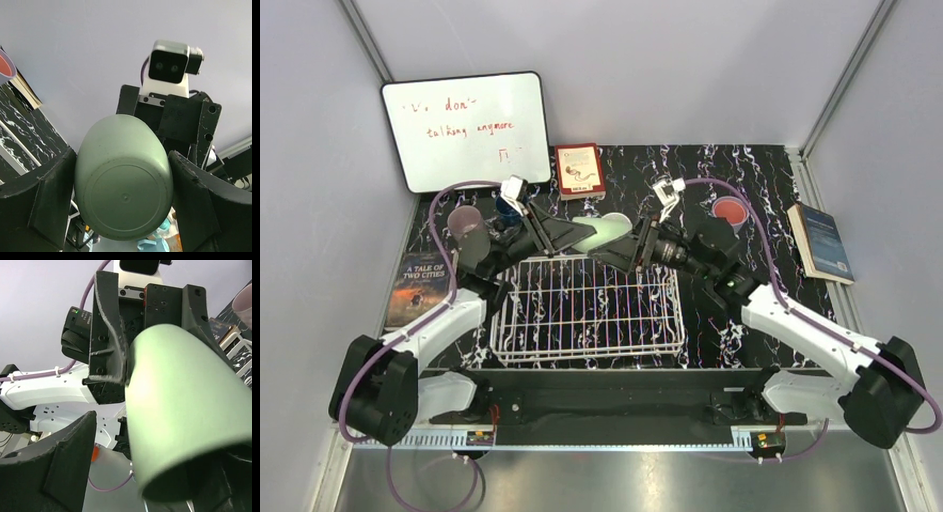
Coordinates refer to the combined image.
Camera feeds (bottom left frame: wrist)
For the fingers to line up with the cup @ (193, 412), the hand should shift 2.4cm right.
